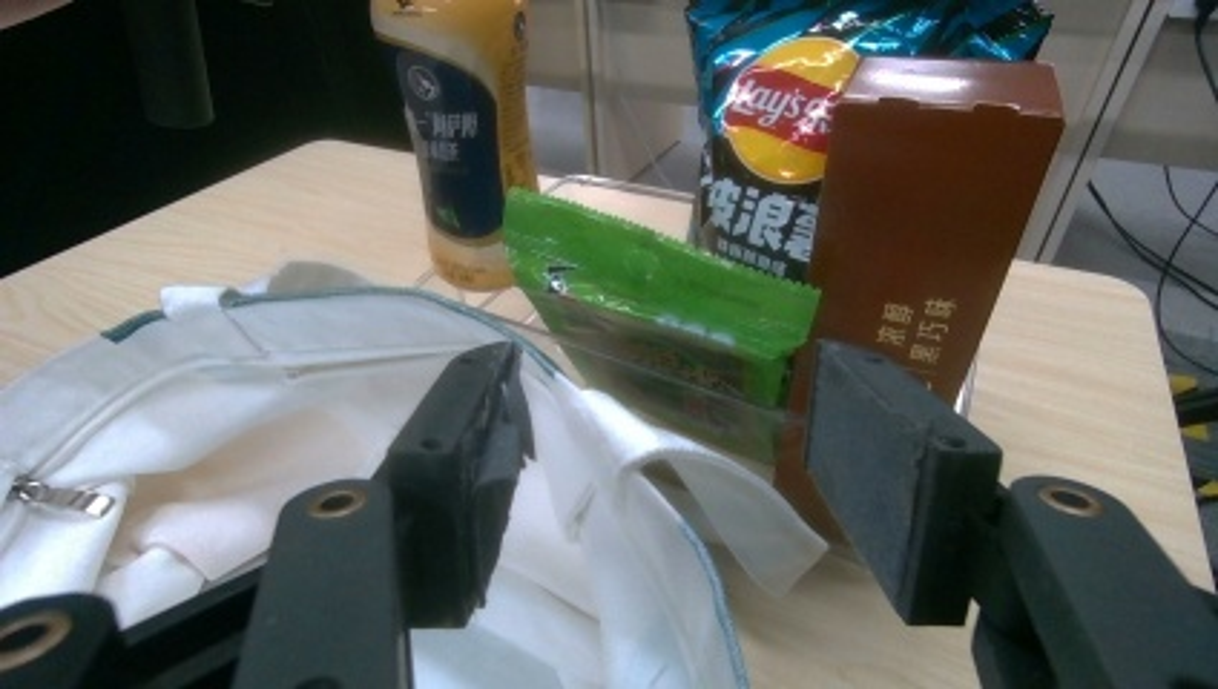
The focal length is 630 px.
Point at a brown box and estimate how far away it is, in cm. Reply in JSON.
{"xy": [946, 133], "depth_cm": 15.7}
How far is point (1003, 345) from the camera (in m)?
0.379
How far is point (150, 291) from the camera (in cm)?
48.0
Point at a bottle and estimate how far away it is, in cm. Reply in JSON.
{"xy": [458, 41], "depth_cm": 22.5}
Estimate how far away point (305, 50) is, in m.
1.393
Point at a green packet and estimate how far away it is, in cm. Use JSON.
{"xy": [687, 325], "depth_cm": 21.1}
